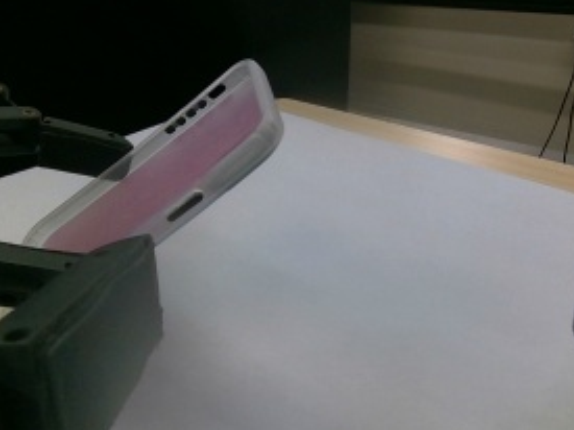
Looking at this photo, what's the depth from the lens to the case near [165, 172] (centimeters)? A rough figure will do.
About 19 cm.
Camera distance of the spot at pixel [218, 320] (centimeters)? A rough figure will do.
About 29 cm.
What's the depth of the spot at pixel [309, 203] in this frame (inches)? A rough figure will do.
About 16 in.
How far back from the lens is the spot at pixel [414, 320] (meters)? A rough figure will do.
About 0.27 m.
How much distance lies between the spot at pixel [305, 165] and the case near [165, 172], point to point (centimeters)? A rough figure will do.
About 28 cm.
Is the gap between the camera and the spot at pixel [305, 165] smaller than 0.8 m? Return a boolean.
True
